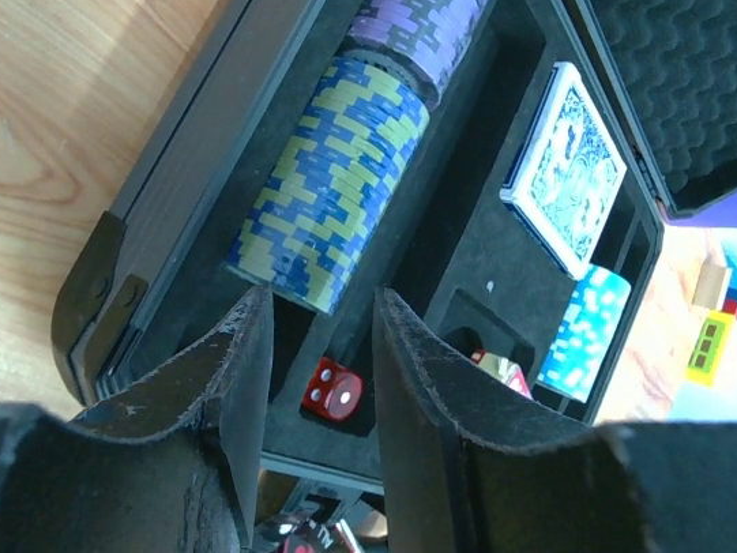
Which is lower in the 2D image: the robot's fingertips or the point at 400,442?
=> The point at 400,442 is lower in the 2D image.
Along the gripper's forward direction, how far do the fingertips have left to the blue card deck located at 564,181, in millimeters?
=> Approximately 101 mm.
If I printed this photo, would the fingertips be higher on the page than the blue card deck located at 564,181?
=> No.
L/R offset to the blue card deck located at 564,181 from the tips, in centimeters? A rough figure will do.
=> About 11 cm right, I think.
